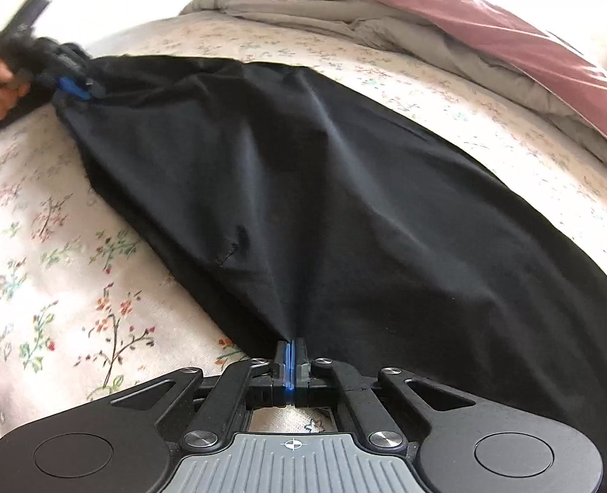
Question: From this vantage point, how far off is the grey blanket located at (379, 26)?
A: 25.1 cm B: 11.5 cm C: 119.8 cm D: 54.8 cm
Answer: D

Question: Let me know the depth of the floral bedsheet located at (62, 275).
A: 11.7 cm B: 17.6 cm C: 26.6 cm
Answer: B

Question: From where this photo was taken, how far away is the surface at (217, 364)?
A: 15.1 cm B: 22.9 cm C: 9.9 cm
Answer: A

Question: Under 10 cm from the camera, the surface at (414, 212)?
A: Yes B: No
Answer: B

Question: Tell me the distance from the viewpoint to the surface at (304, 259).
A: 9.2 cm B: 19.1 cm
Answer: B

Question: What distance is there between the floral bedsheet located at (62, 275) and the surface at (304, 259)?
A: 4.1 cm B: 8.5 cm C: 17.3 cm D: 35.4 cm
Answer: C

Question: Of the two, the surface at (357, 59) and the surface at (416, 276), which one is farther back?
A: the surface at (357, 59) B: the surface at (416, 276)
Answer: A

